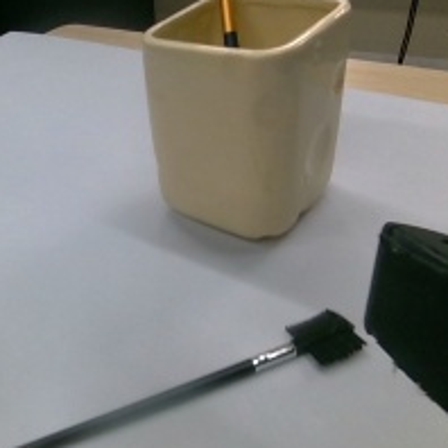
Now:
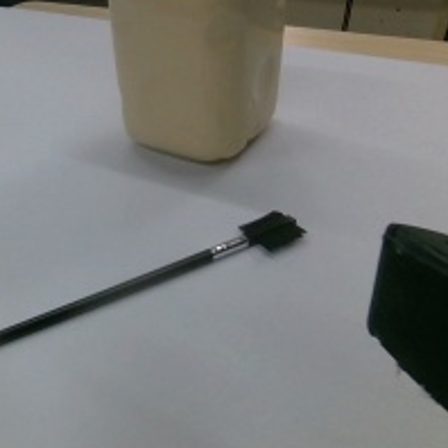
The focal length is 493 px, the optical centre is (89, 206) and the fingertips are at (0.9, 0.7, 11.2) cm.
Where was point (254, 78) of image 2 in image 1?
[308, 151]
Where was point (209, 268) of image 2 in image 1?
[249, 383]
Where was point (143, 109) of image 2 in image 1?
[181, 180]
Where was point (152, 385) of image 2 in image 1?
out of view
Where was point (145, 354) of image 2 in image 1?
out of view
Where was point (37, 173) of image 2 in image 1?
[65, 241]
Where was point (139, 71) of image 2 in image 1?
[177, 141]
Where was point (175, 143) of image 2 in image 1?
[217, 216]
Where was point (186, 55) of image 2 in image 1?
[230, 131]
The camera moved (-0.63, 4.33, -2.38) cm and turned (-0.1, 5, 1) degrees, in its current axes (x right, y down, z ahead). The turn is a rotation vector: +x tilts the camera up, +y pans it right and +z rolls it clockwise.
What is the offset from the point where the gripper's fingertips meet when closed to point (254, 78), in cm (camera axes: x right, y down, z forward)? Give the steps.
In image 1: (308, 151)
Lens distortion: small
Without the rotation = (308, 151) rotated by (0.1, -5, -1) degrees = (257, 149)
Disparity in y = 149 − 78 = 71 px
Pixels from centre = 149 − 206 = -57 px
Depth = (focal length × move down − pixels from centre × move ahead) / disparity = (493 × 4.33 − (-57) × (-2.38)) / 71 = (2134.69 − 135.66) / 71 = 1999.03 / 71 = 28.2 cm
Right of the camera = (x − centre x) × depth / focal length = (254 − 89) × 28.2 / 493 = 9.4 cm
Down from the camera = (y − centre y) × depth / focal length = (78 − 206) × 28.2 / 493 = -7.3 cm
From the fingertips = (right, down, depth) − fingertips = (9.4, -7.3, 28.2) − (0.9, 0.7, 11.2) = (8.5, -8.0, 17.0) cm
Would the fingertips close on that exact spot? no
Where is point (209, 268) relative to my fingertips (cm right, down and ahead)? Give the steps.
In image 1: (249, 383)
Lens distortion: small
Without the rotation = (249, 383) rotated by (0.1, -5, -1) degrees = (206, 375)
Disparity in y = 375 − 268 = 107 px
Pixels from centre = 375 − 206 = 169 px
Depth = (focal length × move down − pixels from centre × move ahead) / disparity = (493 × 4.33 − 169 × (-2.38)) / 107 = (2134.69 − (-402.22)) / 107 = 2536.91 / 107 = 23.7 cm
Right of the camera = (x − centre x) × depth / focal length = (209 − 89) × 23.7 / 493 = 5.8 cm
Down from the camera = (y − centre y) × depth / focal length = (268 − 206) × 23.7 / 493 = 3.0 cm
From the fingertips = (right, down, depth) − fingertips = (5.8, 3.0, 23.7) − (0.9, 0.7, 11.2) = (4.9, 2.3, 12.5) cm
Would the fingertips close on that exact spot? no
